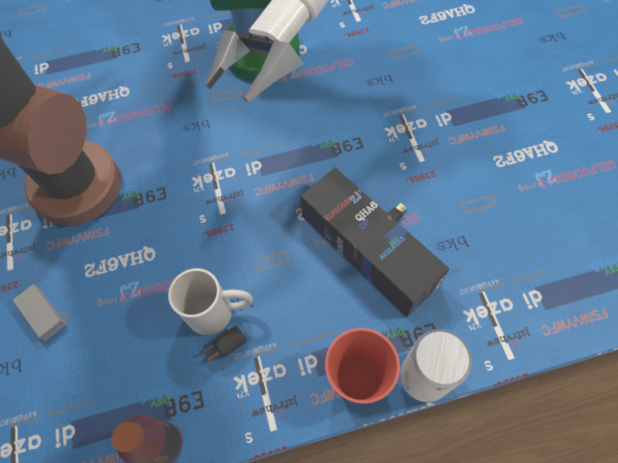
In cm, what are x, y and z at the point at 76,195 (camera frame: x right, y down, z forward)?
(-35.5, -5.5, 78.5)

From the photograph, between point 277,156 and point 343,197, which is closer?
point 343,197

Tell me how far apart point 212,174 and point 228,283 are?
0.19 metres

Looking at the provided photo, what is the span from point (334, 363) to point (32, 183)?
54.5 cm

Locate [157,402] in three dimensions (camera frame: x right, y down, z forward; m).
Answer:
(-0.201, 0.228, 0.682)

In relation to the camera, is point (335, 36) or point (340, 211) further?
point (335, 36)

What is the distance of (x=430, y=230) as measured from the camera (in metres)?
0.78

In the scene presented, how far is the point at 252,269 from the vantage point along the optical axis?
2.490 feet

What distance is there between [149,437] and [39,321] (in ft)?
0.90

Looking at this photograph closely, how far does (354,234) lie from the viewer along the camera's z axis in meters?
0.70

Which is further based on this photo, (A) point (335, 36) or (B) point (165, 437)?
(A) point (335, 36)

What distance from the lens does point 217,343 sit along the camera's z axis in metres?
0.69

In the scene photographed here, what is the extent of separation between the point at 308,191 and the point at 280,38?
217 millimetres

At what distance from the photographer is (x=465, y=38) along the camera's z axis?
0.94 metres

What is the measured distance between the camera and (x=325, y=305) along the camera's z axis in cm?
73.0

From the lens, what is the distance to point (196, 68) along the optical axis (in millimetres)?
935

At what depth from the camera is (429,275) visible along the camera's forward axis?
672 mm
